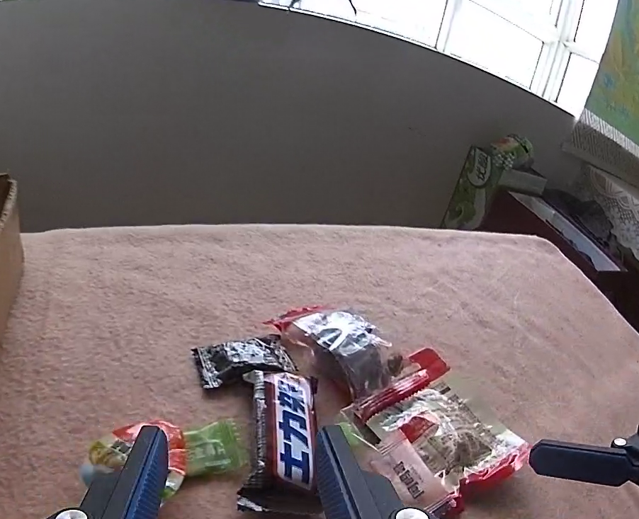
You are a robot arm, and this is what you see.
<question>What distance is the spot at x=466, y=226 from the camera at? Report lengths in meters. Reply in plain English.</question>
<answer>The estimated depth of the spot at x=466, y=226 from the camera is 1.008 meters.</answer>
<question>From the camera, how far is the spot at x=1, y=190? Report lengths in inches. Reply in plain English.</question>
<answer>Measured from the camera, the spot at x=1, y=190 is 8.1 inches away.</answer>
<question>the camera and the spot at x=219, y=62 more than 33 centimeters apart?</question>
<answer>yes</answer>
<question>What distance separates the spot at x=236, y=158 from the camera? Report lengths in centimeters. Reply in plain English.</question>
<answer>The distance from the camera to the spot at x=236, y=158 is 76.1 centimeters.</answer>
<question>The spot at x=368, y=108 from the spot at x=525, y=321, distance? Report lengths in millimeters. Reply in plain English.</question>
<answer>Going straight from the spot at x=368, y=108 to the spot at x=525, y=321 covers 589 millimeters.</answer>
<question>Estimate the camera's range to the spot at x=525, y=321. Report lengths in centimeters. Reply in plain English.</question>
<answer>In camera coordinates, the spot at x=525, y=321 has a depth of 34.4 centimeters.</answer>
